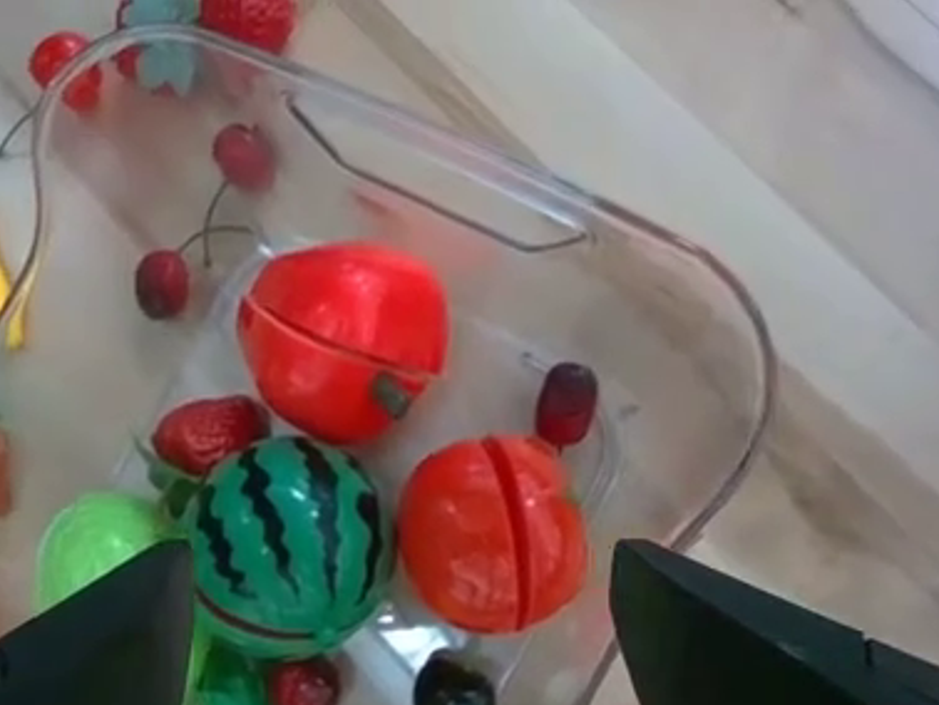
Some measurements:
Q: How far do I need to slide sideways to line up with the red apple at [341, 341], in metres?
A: left 0.013 m
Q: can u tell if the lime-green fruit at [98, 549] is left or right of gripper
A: left
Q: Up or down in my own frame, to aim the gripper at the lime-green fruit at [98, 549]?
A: down
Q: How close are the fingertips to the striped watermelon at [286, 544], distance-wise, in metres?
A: 0.102 m
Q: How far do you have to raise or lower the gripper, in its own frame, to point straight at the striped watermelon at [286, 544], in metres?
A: down 0.043 m
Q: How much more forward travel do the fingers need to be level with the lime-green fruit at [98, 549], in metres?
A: 0.110 m
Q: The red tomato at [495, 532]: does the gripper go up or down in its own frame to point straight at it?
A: down
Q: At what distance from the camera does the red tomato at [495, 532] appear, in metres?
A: 0.204 m
